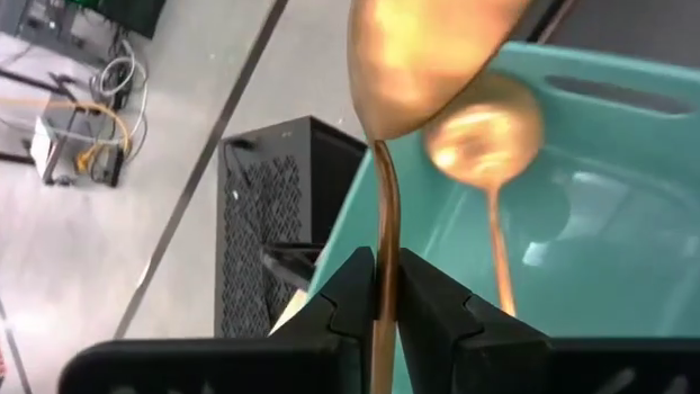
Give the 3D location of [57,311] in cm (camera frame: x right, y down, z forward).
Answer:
(-208.4, 81.5, 256.2)

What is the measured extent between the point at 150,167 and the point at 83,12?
1.143m

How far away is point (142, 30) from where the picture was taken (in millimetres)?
2224

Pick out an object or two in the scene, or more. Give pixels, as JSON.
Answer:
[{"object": "gold spoon", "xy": [430, 63]}]

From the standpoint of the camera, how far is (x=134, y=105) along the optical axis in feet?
7.498

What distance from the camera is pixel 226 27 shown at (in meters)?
1.816

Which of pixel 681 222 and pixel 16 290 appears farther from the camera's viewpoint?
pixel 16 290

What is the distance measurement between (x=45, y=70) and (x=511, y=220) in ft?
11.825

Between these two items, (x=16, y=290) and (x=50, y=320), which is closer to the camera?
(x=50, y=320)

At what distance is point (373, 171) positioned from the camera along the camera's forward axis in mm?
155

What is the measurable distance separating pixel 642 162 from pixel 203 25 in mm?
2204

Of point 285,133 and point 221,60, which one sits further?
point 221,60

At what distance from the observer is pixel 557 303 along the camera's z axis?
0.590 ft

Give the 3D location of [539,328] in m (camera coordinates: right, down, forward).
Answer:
(0.095, 0.066, 0.181)

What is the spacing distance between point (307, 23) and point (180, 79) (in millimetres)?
958

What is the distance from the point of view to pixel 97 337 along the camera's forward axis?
2239 millimetres

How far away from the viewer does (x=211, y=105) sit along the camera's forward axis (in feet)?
6.016

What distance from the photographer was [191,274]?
1.795 m
